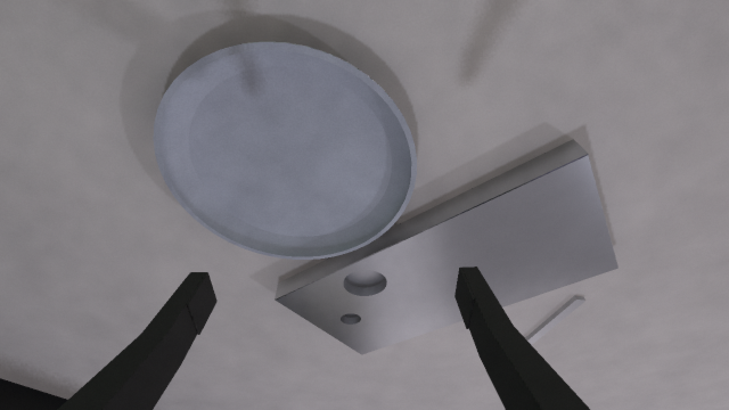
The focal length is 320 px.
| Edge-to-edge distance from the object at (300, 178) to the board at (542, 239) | 7 mm |
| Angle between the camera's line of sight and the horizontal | 49° |
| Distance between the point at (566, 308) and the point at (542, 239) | 116 mm |
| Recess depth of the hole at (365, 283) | 8 mm |
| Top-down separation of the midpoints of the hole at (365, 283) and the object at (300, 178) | 97 mm |
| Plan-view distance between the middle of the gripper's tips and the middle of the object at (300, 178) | 26 mm |
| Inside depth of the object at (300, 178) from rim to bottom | 9 mm |
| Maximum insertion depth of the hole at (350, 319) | 6 mm |
